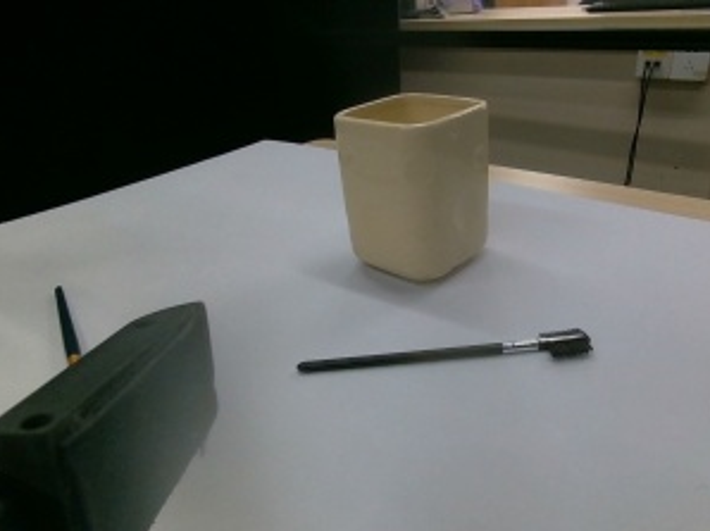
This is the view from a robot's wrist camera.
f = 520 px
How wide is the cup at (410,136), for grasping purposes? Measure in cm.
approximately 9.7 cm
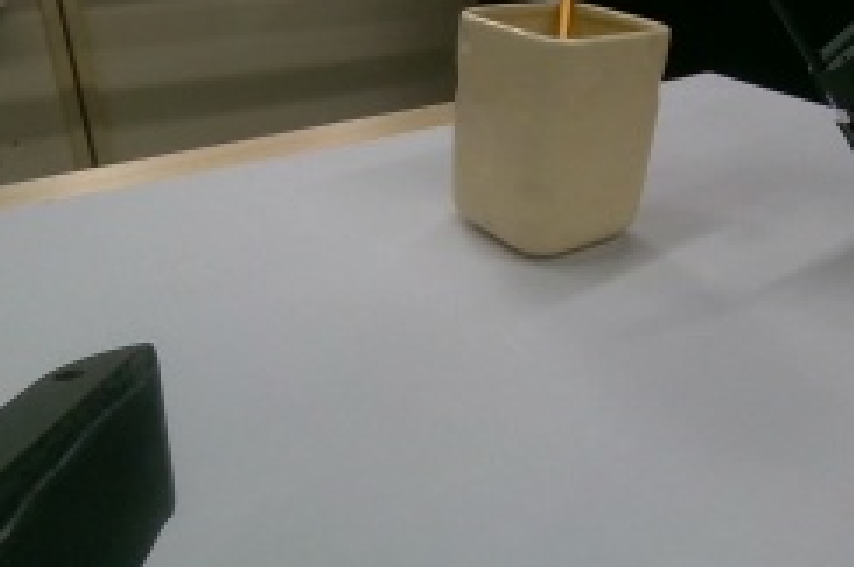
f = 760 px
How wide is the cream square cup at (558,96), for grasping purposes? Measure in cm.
approximately 9.7 cm
